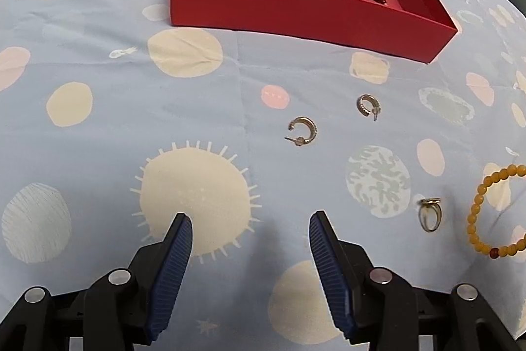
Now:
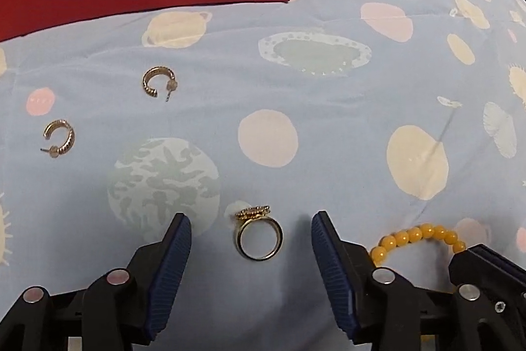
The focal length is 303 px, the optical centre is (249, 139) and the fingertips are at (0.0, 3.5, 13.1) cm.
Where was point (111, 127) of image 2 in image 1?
[342, 131]
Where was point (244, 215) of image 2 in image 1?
[425, 202]
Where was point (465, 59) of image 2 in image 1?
[521, 123]
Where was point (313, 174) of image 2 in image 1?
[452, 184]
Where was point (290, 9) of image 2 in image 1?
[429, 69]
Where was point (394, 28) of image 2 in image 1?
[484, 95]
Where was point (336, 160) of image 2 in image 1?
[461, 177]
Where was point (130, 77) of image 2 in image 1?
[349, 97]
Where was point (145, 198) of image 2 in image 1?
[370, 185]
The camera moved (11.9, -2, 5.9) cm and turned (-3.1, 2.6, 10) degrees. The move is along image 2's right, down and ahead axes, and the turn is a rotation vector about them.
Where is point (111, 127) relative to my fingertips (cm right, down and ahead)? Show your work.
Same point in image 1: (342, 131)
Lens distortion: too large to triangulate
Depth ≈ 14.0 cm
Right of the camera ≈ -6.9 cm
Down from the camera ≈ -0.6 cm
From the fingertips = (right, down, depth) - fingertips = (-6.9, -0.6, 14.0) - (0.0, 3.5, 13.1) = (-6.9, -4.1, 0.9) cm
Between the fingers? no
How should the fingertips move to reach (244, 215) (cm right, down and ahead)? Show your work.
Same point in image 1: (425, 202)
Lens distortion: too large to triangulate
Depth ≈ 12.9 cm
Right of the camera = (x - centre x) × depth / focal length = (244 - 249) × 12.9 / 303 = -0.2 cm
Down from the camera = (y - centre y) × depth / focal length = (215 - 139) × 12.9 / 303 = 3.2 cm
From the fingertips = (right, down, depth) - fingertips = (-0.2, 3.2, 12.9) - (0.0, 3.5, 13.1) = (-0.2, -0.3, -0.2) cm
Between the fingers? yes
